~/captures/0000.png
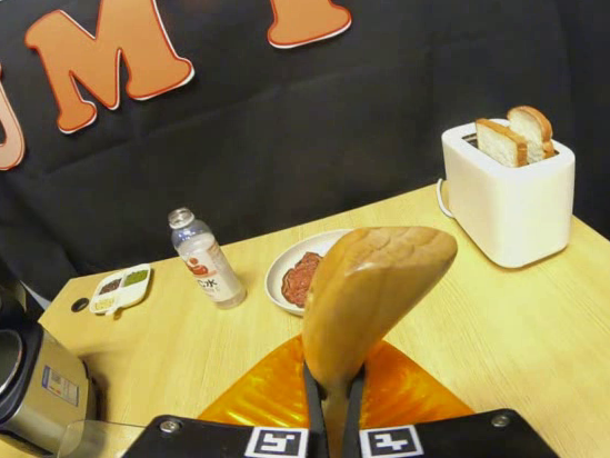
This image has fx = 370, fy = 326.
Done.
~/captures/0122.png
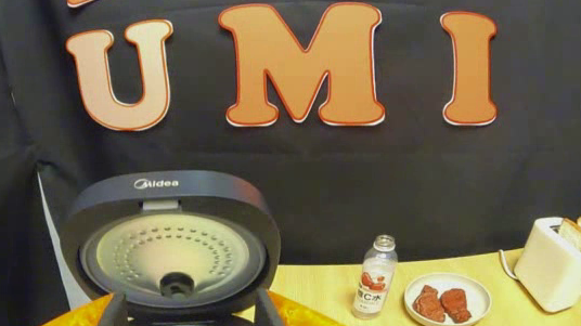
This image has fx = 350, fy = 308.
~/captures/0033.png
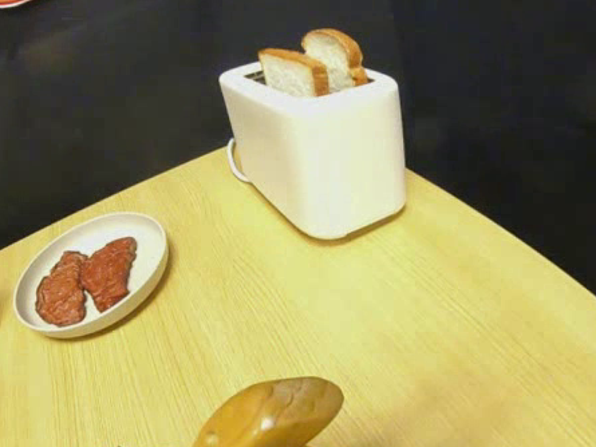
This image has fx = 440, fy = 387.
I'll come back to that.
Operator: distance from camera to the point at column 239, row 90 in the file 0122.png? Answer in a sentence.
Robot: The distance from the camera to the point at column 239, row 90 in the file 0122.png is 80.7 cm.
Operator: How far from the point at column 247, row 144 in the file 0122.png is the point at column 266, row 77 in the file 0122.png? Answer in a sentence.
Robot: The straight-line distance between the point at column 266, row 77 in the file 0122.png and the point at column 247, row 144 in the file 0122.png is 19.3 cm.
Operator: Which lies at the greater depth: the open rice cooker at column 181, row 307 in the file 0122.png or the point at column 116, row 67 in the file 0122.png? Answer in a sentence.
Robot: When the open rice cooker at column 181, row 307 in the file 0122.png and the point at column 116, row 67 in the file 0122.png are compared by camera distance, the farther is the point at column 116, row 67 in the file 0122.png.
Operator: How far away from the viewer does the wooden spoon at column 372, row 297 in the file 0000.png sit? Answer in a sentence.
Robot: The wooden spoon at column 372, row 297 in the file 0000.png is at a depth of 8.7 cm.
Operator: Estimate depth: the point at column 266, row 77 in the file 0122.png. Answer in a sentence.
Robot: By my estimate, the point at column 266, row 77 in the file 0122.png is 79.1 cm from the camera.
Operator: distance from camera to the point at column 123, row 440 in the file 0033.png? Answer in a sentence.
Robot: The distance between the lens and the point at column 123, row 440 in the file 0033.png is 27.3 cm.
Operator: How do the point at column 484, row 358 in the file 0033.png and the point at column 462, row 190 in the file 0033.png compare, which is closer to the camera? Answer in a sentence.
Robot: Between the point at column 484, row 358 in the file 0033.png and the point at column 462, row 190 in the file 0033.png, the lens is nearest to the point at column 484, row 358 in the file 0033.png.
